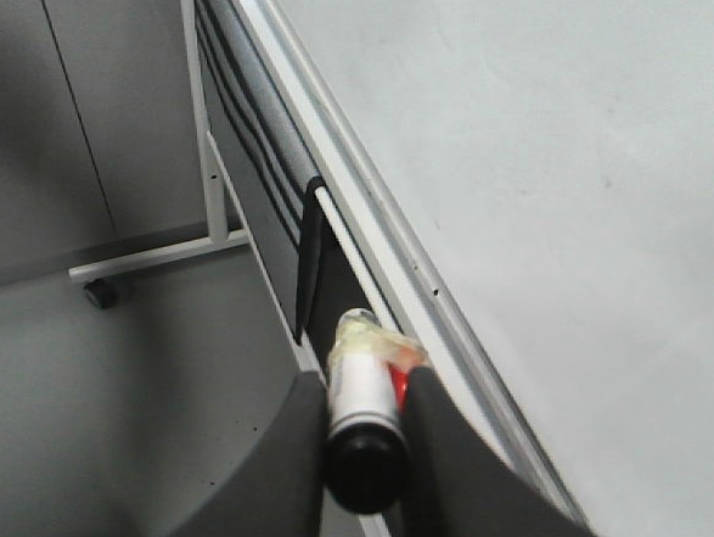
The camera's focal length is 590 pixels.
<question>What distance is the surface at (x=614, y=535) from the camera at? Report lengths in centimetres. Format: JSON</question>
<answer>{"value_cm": 24.1}</answer>
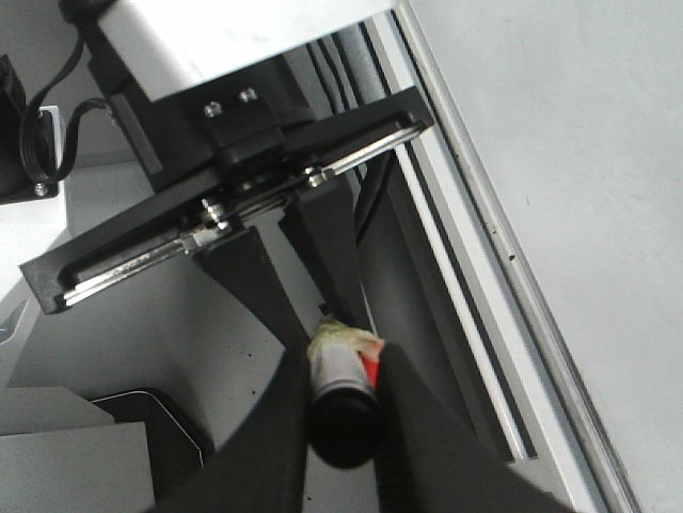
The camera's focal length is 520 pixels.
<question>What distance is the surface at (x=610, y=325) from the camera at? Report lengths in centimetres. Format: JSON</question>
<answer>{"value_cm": 25.8}</answer>
